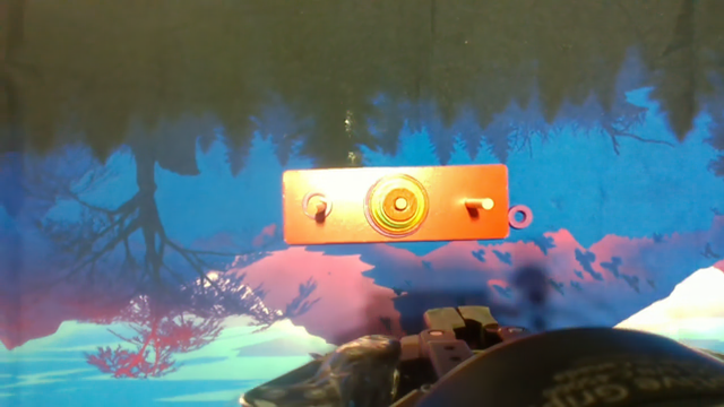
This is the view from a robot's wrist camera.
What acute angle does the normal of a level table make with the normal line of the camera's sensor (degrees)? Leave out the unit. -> 0
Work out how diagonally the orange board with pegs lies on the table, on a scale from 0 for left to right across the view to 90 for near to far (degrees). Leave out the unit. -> 2
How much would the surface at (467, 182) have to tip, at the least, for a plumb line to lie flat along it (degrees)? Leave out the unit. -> 89
